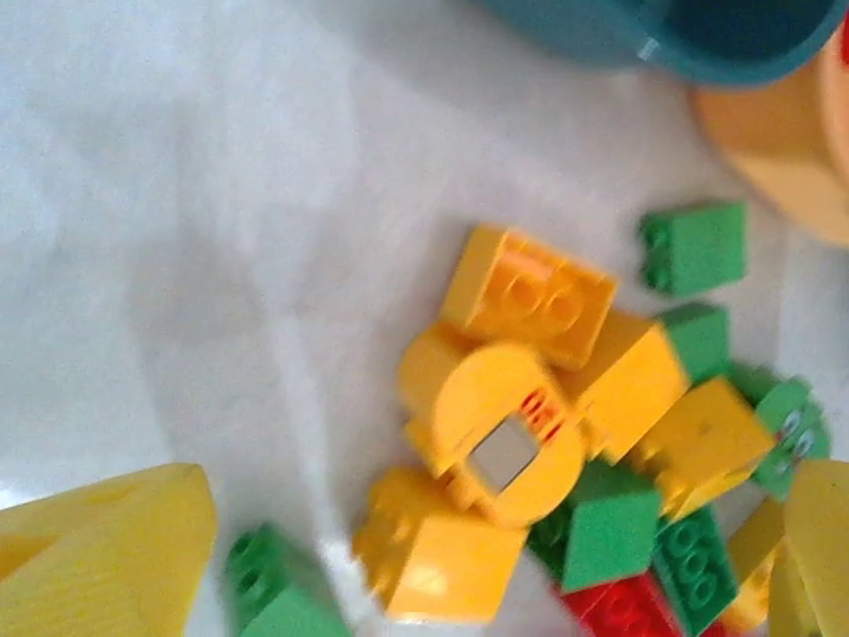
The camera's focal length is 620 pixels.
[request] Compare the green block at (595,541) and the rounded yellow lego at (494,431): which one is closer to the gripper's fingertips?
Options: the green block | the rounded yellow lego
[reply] the rounded yellow lego
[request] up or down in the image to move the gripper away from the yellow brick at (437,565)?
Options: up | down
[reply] up
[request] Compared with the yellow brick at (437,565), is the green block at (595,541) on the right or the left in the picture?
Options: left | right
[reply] right
